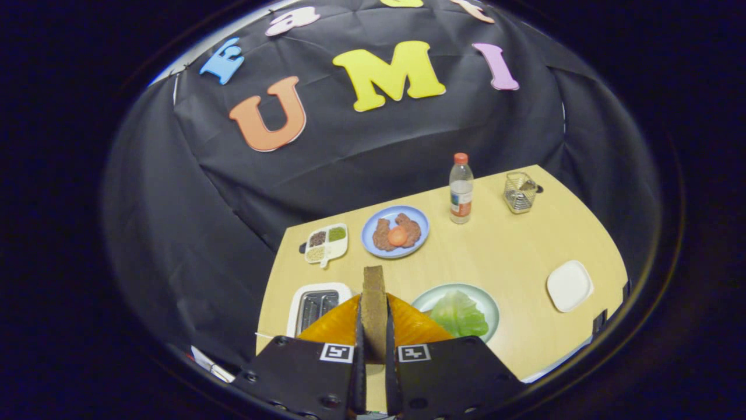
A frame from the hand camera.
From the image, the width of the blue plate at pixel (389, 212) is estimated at 20.5 centimeters.
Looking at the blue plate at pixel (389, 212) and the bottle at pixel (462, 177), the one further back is the blue plate.
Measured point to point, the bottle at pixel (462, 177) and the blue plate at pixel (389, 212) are 28.8 centimeters apart.
